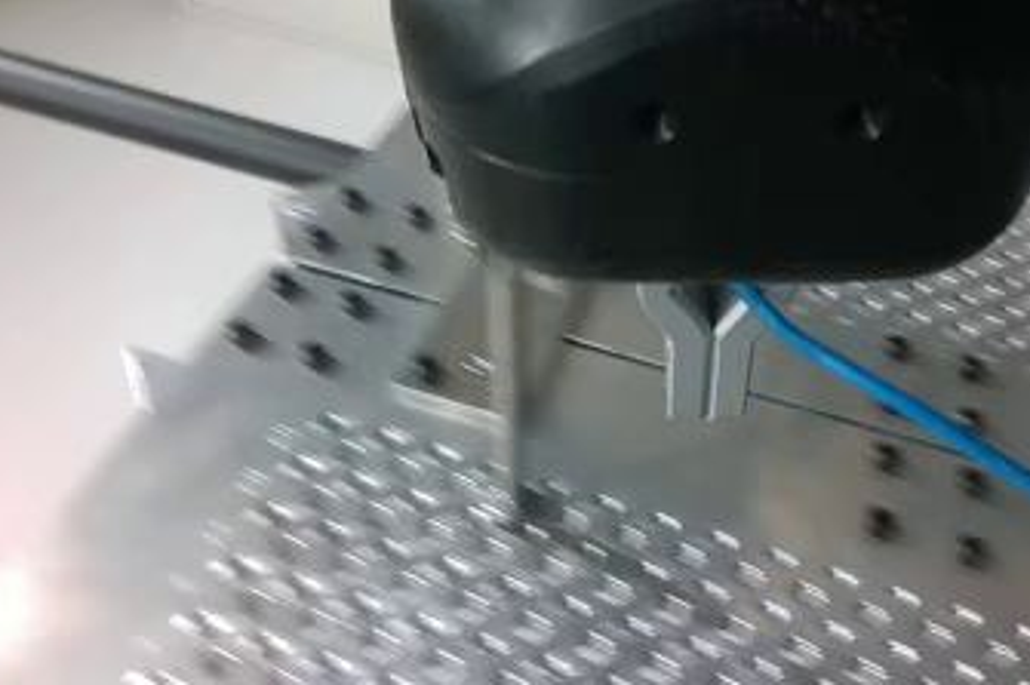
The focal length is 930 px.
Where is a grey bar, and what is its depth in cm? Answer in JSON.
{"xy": [241, 142], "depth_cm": 49.1}
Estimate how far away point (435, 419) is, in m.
0.34
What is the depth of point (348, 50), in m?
1.76
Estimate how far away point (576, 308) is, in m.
0.39
